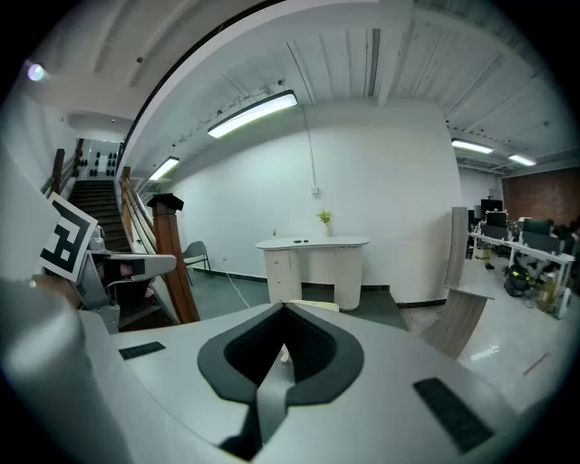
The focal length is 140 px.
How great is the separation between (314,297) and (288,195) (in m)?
1.344

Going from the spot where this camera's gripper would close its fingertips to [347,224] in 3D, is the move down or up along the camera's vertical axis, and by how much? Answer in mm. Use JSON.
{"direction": "up", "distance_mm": 175}

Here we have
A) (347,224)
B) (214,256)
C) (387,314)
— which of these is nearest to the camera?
(387,314)

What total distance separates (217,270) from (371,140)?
322.5cm

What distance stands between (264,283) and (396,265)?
189.2cm

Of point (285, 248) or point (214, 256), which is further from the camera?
point (214, 256)

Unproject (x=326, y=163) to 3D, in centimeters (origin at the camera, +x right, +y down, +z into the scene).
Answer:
(45.7, -86.0, 151.8)

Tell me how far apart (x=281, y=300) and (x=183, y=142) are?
290.0cm

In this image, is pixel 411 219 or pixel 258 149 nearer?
pixel 411 219

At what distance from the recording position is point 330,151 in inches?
58.18

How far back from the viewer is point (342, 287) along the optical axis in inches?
49.33

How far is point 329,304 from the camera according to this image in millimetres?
816

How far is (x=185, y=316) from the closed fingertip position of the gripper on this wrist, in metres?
1.366

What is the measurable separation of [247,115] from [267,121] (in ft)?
2.054

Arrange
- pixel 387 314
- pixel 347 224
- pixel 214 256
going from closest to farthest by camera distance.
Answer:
pixel 387 314 → pixel 347 224 → pixel 214 256

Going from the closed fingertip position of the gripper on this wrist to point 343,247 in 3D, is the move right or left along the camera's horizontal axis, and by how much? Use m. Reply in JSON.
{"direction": "right", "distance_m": 0.500}

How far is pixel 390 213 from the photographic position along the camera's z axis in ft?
4.414

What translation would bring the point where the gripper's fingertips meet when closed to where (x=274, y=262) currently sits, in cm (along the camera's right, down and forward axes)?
(-14.0, 22.4, 123.6)

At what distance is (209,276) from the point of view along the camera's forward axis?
2.471 metres

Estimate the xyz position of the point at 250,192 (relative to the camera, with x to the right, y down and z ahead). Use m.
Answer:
(-0.570, -0.625, 1.949)

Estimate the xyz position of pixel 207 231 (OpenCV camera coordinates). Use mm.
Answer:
(-1591, -59, 2437)

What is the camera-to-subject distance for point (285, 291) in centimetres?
137.6

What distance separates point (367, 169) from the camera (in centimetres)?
136.3

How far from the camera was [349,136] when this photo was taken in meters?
1.361

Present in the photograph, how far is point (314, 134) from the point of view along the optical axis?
4.923 ft

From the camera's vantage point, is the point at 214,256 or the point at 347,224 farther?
the point at 214,256

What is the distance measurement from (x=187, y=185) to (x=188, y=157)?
24.20 inches
